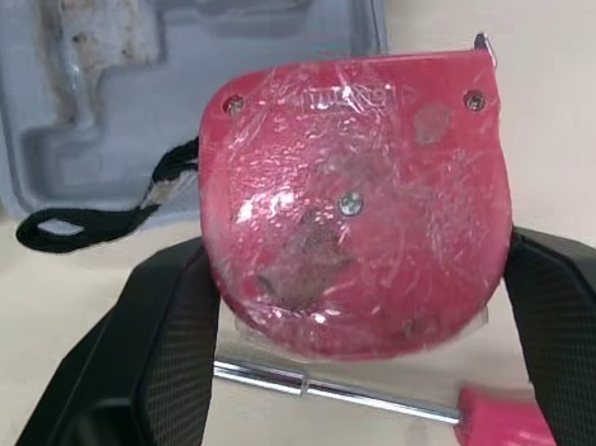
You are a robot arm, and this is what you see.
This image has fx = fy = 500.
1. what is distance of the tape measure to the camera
8.8 cm
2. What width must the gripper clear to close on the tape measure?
5.6 cm
